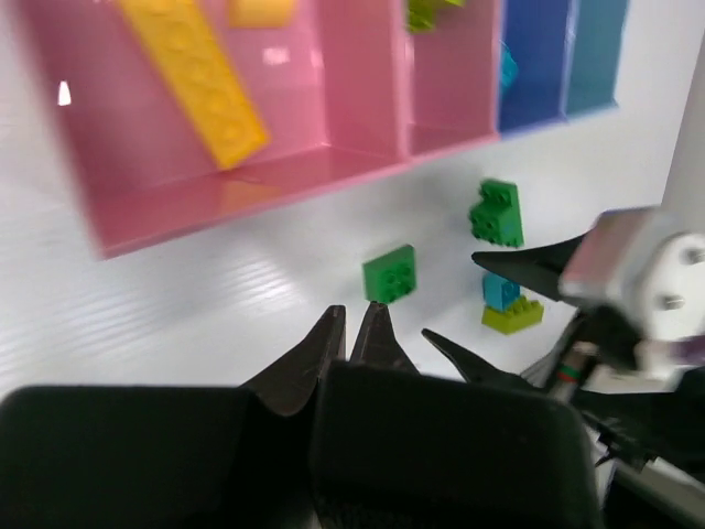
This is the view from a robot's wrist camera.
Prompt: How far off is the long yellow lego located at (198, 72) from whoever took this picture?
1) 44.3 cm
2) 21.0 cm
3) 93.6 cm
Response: 2)

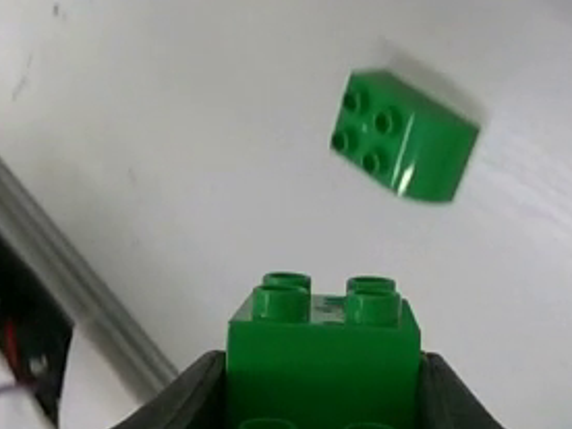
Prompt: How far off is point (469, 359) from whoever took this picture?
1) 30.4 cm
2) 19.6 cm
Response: 1)

